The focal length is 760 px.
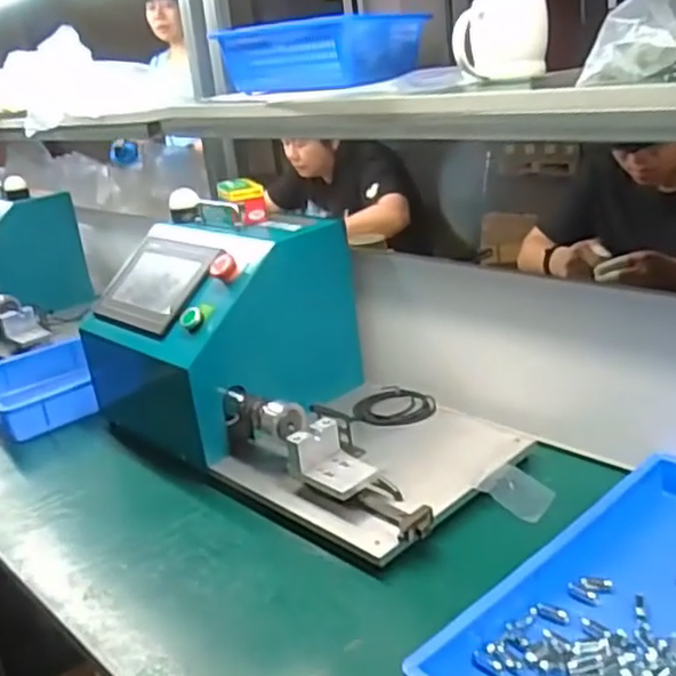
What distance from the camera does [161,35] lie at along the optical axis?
8.085 ft

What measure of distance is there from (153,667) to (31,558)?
273 mm

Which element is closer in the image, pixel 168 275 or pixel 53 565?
pixel 53 565

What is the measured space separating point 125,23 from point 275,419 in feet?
6.687

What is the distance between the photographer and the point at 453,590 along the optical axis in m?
0.785

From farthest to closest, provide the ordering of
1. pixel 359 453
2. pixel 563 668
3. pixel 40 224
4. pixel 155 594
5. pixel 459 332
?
pixel 40 224 > pixel 459 332 > pixel 359 453 > pixel 155 594 > pixel 563 668

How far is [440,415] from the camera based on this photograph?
1.036 metres

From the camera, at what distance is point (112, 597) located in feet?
2.669

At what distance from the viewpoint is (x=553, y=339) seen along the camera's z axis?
3.317ft

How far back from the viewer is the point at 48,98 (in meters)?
1.710

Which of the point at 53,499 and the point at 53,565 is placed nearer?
the point at 53,565

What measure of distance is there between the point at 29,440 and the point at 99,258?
71.1cm

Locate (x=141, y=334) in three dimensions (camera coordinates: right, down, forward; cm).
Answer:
(-26.7, -0.5, 102.8)

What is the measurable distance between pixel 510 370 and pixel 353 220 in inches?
39.22

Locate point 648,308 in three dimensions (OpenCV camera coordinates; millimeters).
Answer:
(381, -36, 928)

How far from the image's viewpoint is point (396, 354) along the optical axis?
1.112 m

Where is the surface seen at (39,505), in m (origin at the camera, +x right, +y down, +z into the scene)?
(-0.398, 0.223, 1.018)

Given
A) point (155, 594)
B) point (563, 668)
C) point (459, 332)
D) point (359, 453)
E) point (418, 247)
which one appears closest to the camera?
point (563, 668)

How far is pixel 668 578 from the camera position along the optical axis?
0.722m

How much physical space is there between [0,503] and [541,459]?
2.358 ft

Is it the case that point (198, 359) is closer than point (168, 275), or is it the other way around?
point (198, 359)

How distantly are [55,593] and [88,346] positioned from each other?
412mm

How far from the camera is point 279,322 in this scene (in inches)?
40.86
